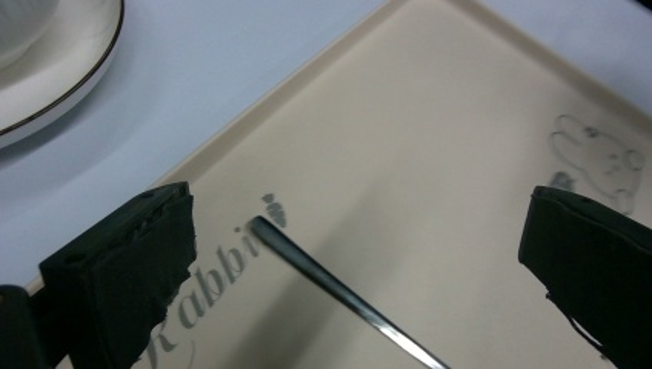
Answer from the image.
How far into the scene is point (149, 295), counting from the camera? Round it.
7 cm.
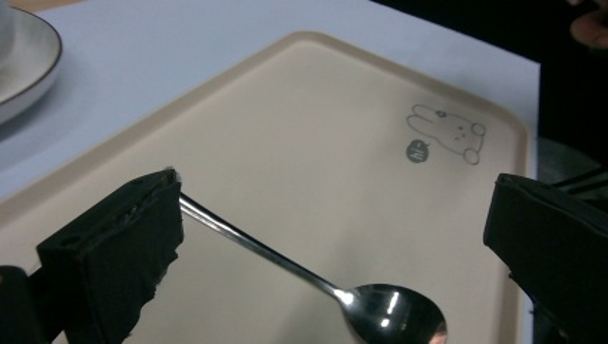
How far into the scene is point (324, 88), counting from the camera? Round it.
31 cm.
